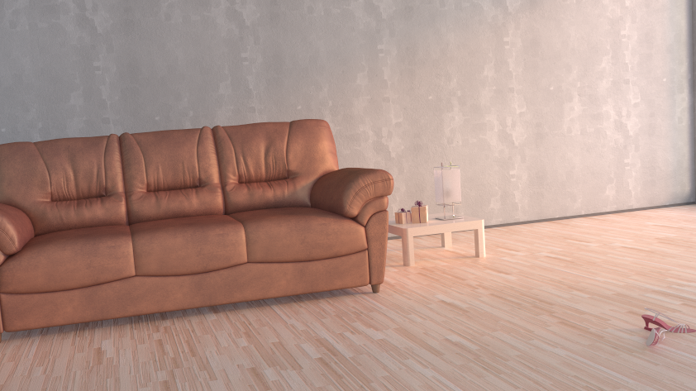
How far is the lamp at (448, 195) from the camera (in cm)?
482.0
